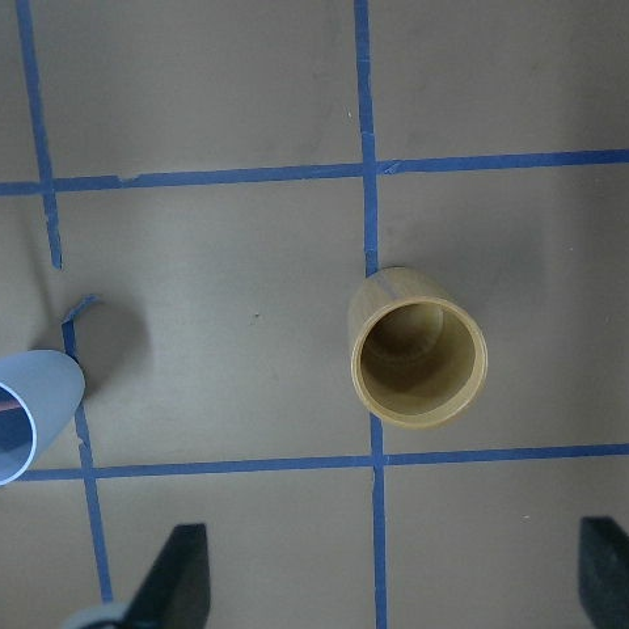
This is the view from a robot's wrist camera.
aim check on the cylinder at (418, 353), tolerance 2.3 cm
no
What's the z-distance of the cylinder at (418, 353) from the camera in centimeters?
48.3 cm
